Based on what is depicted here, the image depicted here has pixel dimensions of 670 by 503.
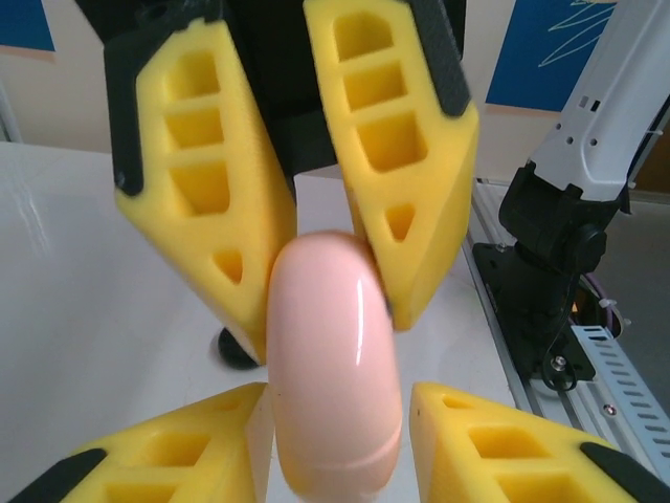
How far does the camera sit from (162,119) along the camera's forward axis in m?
0.08

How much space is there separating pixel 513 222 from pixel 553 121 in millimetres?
357

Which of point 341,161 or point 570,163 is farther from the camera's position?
point 570,163

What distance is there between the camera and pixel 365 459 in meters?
0.06

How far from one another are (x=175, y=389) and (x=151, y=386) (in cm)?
1.9

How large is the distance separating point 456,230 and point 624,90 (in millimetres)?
302

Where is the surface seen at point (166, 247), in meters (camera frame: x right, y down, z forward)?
(-0.030, -0.001, 0.073)

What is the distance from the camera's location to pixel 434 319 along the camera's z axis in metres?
0.41

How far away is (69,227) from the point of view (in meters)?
0.48

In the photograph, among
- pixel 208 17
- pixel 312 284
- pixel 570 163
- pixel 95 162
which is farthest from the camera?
pixel 95 162

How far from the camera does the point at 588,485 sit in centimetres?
5.3

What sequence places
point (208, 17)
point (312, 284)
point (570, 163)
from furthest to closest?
point (570, 163) → point (208, 17) → point (312, 284)

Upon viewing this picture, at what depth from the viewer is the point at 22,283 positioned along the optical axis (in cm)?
39.7

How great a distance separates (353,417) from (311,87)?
93 mm

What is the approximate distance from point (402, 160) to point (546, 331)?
37.9 centimetres

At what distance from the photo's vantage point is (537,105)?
2.053 feet

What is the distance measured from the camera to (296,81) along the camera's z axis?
0.12m

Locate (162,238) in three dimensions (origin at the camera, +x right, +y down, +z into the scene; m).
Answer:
(-0.031, -0.002, 0.073)

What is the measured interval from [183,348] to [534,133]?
60.2 cm

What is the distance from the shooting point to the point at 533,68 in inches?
23.49

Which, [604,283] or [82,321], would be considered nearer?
[82,321]

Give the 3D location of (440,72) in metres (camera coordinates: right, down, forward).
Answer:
(0.019, -0.032, 0.074)

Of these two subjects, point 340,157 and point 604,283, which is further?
point 604,283
